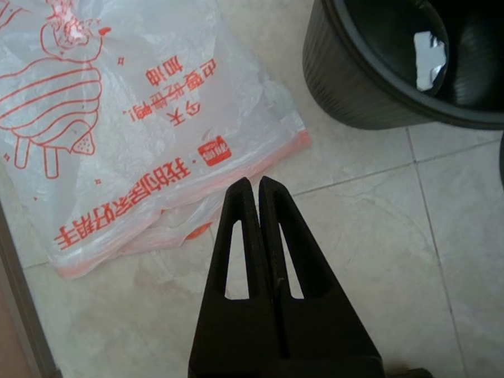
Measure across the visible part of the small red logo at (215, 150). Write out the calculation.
Real size ≈ 3.5 cm
Edges: (203, 158), (227, 144)
Apparent size = √((227 - 203)² + (158 - 144)²) = 28 px
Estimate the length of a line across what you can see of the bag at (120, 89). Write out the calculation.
Real size ≈ 32.7 cm
Edges: (0, 157), (228, 30)
Apparent size = √((228 - 0)² + (157 - 30)²) = 261 px
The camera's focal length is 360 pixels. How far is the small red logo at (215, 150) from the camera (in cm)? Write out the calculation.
Distance from the camera = focal length × real size / apparent size = 360 × 3.5 / 28 = 45.0 cm
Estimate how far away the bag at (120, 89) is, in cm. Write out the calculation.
Distance from the camera = focal length × real size / apparent size = 360 × 32.7 / 261 = 45.1 cm
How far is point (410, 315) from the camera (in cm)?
52.3
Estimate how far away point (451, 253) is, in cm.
51.0
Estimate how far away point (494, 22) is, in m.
0.41
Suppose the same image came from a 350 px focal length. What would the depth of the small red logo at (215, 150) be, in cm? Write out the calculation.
Distance from the camera = focal length × real size / apparent size = 350 × 3.5 / 28 = 43.8 cm
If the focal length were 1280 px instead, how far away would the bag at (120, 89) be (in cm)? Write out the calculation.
Distance from the camera = focal length × real size / apparent size = 1280 × 32.7 / 261 = 160.4 cm
